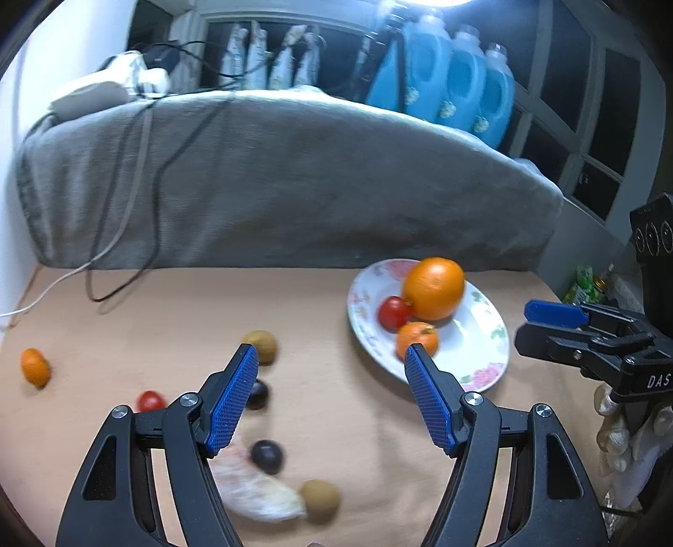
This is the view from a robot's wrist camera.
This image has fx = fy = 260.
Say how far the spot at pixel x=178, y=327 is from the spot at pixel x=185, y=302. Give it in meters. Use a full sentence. The spot at pixel x=178, y=327 and the spot at pixel x=185, y=302 sit about 0.032 m from each other.
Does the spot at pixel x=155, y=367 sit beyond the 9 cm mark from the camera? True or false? True.
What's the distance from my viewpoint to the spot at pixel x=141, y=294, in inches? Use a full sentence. The range from the camera to the spot at pixel x=141, y=294 is 8.8 in.
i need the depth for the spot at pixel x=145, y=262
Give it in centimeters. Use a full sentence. The spot at pixel x=145, y=262 lies at roughly 24.9 cm from the camera.
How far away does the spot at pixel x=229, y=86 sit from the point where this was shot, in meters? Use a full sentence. The spot at pixel x=229, y=86 lies at roughly 0.494 m from the camera.
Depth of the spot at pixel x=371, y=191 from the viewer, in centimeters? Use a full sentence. The spot at pixel x=371, y=191 has a depth from the camera of 25.7 cm.
